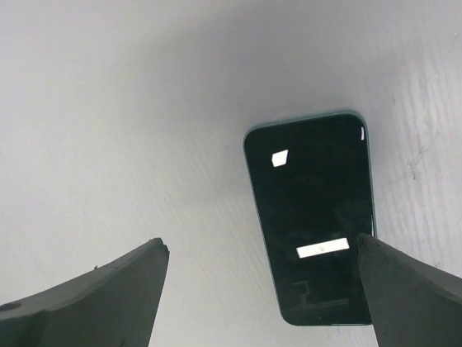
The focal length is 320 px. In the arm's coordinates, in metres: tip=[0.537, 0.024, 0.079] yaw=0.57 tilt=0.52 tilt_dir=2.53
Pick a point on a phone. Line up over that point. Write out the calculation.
Phone: pixel (308, 164)
Going straight down, the gripper lands at: (281, 195)
Offset right in the image ≈ 0.016 m
Offset up in the image ≈ 0.021 m
Image right, in the arm's axes = (cos(yaw), sin(yaw)) = (cos(0.57), sin(0.57)) = (0.842, 0.540)
Image up, in the arm's axes = (-sin(yaw), cos(yaw)) = (-0.540, 0.842)
Move = offset right * image right + offset up * image up = 0.016 * (0.842, 0.540) + 0.021 * (-0.540, 0.842) = (0.002, 0.026) m
Goal = tip + move = (0.537, 0.024) + (0.002, 0.026) = (0.539, 0.050) m
Distance to move = sqrt(0.002^2 + 0.026^2) = 0.026 m
Already lined up (within 0.02 m)? 0.026 >= 0.02, so no
